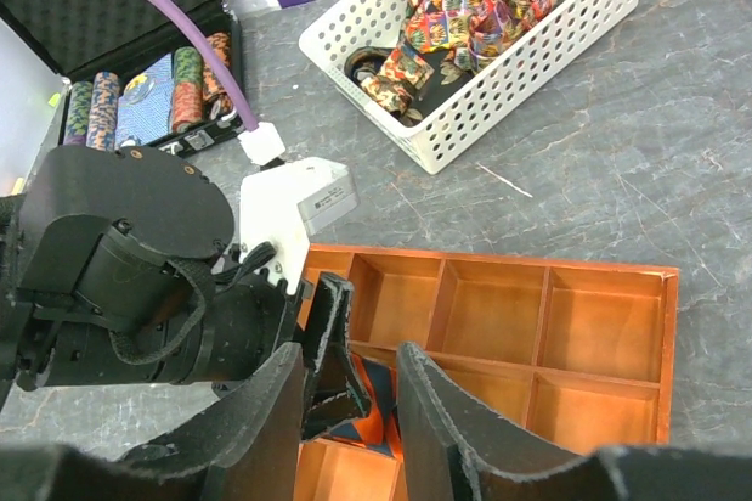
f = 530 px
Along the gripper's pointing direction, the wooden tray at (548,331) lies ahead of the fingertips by 17 centimetres.
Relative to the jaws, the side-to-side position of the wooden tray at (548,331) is 16 centimetres to the right.
